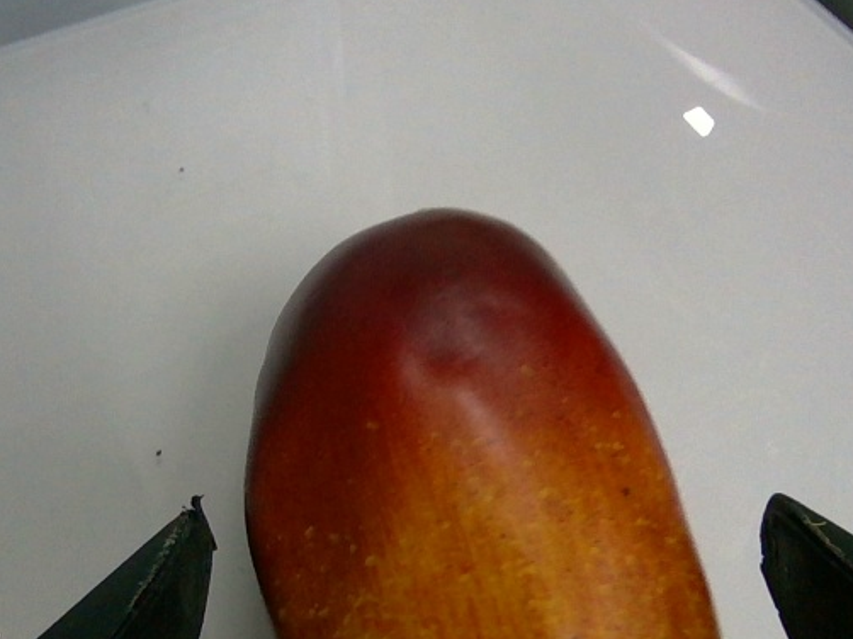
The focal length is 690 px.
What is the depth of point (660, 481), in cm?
8.7
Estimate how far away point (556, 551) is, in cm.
7.6
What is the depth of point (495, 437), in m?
0.081
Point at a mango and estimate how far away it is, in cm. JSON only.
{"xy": [474, 529], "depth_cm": 7.6}
